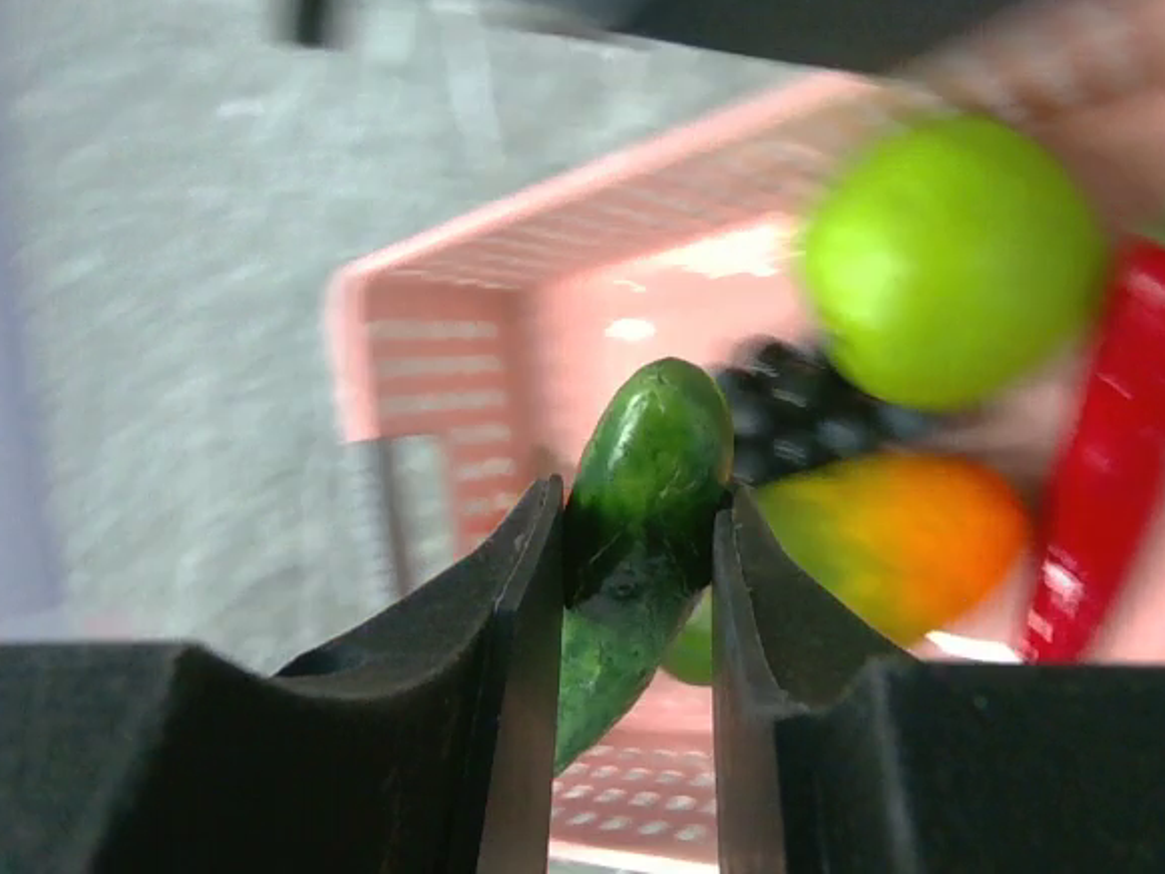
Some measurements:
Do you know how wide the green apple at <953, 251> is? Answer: About 7.1 centimeters.
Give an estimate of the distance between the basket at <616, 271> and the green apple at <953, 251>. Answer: Just about 17.6 centimeters.
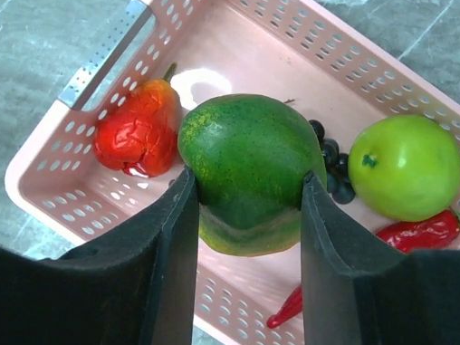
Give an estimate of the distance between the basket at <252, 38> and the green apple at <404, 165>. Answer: Just about 16.2 centimeters.
